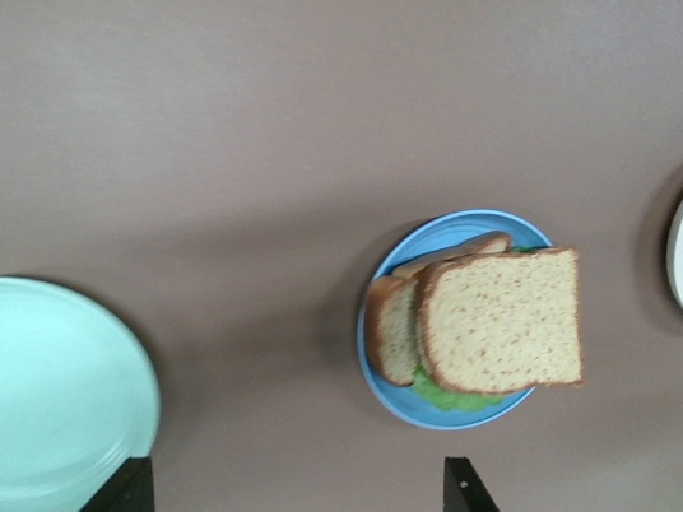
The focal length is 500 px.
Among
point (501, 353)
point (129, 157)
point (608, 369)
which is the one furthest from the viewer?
point (608, 369)

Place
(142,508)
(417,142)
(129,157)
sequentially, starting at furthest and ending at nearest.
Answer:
(417,142) → (129,157) → (142,508)

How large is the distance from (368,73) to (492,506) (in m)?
0.333

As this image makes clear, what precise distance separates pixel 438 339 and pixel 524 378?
8.0 centimetres

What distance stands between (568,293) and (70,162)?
0.385 m

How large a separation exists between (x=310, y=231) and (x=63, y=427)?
24.4 centimetres

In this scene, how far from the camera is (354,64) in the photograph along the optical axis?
14.92 inches

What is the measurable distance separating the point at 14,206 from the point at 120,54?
5.01 inches

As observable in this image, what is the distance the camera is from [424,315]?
1.200 feet

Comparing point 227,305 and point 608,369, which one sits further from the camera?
point 608,369

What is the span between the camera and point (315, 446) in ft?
1.427

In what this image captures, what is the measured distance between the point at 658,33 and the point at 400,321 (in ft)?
1.123

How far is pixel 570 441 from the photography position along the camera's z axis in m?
0.517

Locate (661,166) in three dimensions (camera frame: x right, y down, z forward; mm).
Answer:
(304, -85, 476)

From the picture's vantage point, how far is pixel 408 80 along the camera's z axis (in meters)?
0.393

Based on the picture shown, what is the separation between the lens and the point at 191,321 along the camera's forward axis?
0.383 metres

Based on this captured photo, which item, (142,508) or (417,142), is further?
(417,142)

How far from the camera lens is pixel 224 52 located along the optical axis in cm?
35.3

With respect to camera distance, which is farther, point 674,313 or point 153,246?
point 674,313

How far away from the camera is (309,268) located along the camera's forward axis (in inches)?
15.79

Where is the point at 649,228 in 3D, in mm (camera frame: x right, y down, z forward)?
(301, -26, 487)

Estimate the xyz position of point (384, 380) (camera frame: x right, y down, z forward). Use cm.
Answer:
(3.6, 10.6, 41.7)

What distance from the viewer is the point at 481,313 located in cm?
37.7
